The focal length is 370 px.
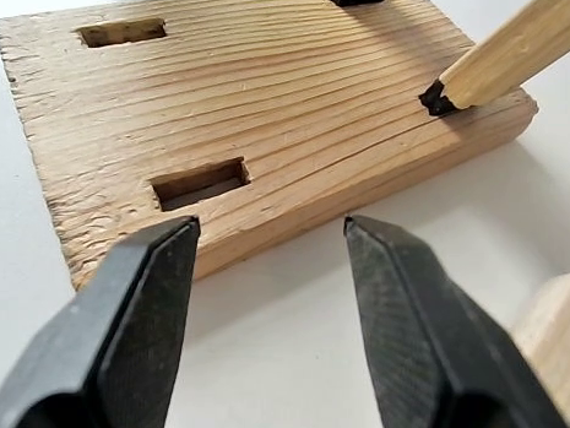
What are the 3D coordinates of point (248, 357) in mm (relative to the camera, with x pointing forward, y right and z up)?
(134, -13, -51)

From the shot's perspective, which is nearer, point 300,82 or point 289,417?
point 289,417

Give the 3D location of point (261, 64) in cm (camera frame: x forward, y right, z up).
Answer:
(17.3, -1.1, 7.0)

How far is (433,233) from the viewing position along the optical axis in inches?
6.82

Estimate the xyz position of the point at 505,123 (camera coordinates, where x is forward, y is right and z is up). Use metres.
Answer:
(0.188, 0.112, 0.046)

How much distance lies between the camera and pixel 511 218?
0.608 ft

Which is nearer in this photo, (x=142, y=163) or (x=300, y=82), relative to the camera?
(x=142, y=163)

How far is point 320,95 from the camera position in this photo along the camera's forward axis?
0.171 metres

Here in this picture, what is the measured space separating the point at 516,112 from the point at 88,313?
0.211 m

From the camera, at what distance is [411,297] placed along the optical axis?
6.4 cm

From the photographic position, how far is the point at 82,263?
11.6 cm

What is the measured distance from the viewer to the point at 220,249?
134mm

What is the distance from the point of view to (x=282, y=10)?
0.642 feet

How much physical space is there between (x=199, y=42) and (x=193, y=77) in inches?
0.93

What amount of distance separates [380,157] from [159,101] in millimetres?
95

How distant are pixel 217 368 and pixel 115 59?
131 millimetres

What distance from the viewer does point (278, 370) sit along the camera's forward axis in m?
0.134

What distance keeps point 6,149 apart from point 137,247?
0.395 ft

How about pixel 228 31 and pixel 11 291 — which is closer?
pixel 11 291

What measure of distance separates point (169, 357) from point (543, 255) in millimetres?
177

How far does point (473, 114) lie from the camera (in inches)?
7.20
